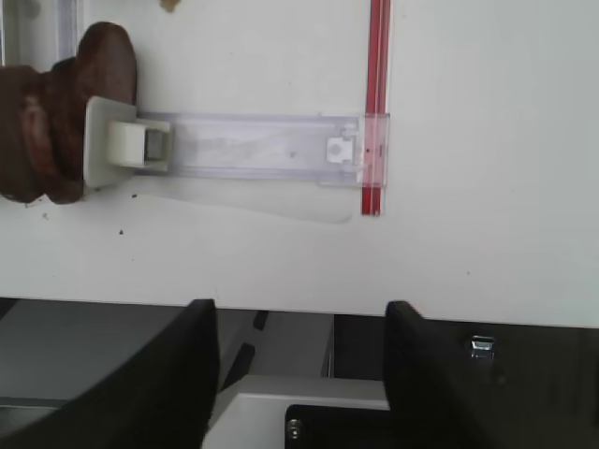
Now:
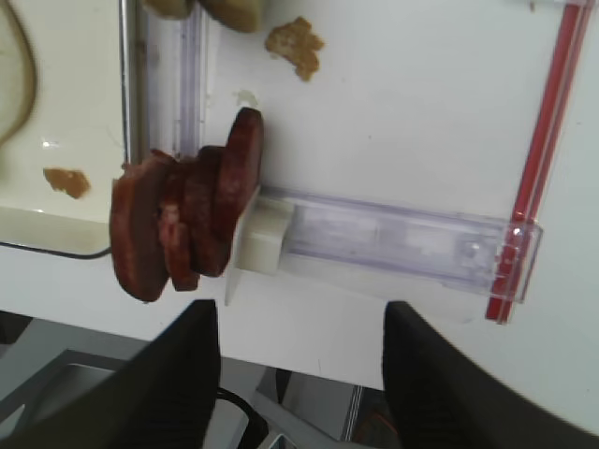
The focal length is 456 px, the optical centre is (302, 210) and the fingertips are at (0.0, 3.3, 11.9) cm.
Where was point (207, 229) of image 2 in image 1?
[67, 115]
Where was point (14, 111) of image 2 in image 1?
out of view
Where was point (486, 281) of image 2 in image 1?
[353, 174]
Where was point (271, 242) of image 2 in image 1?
[132, 130]
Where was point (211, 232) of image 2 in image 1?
[70, 118]
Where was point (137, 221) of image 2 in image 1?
out of view
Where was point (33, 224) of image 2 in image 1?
out of view
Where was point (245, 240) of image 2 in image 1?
[107, 131]
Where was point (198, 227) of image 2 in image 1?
[59, 115]
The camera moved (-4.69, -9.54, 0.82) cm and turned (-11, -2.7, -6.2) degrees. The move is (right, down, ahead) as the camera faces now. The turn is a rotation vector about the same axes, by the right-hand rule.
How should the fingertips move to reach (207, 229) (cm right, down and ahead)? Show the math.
In image 1: (67, 115)
Lens distortion: small
Without the rotation = (67, 115) rotated by (11, 2.7, 6.2) degrees = (96, -3)
Parallax in y = -3 - 229 = -232 px
Pixels from centre = -3 - 210 = -213 px
Depth = (focal length · move down - pixels from centre · move ahead) / parallax = (456 · (-9.54) - (-213) · 0.82) / (-232) = (-4350.24 - (-174.66)) / (-232) = -4175.58 / (-232) = 18.0 cm
Right of the camera = (x - centre x) · depth / focal length = (207 - 302) · 18.0 / 456 = -3.8 cm
Down from the camera = (y - centre y) · depth / focal length = (229 - 210) · 18.0 / 456 = 0.8 cm
Offset = (right, down, depth) - fingertips = (-3.8, 0.8, 18.0) - (0.0, 3.3, 11.9) = (-3.8, -2.5, 6.1) cm
Between the fingers? no
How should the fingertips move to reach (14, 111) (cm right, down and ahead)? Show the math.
In image 1: out of view, so can't triangulate
Estimated depth ≈ 22.6 cm
Right of the camera ≈ -14.1 cm
Down from the camera ≈ -4.8 cm
Offset = (right, down, depth) - fingertips = (-14.1, -4.8, 22.6) - (0.0, 3.3, 11.9) = (-14.1, -8.1, 10.7) cm
Between the fingers? no
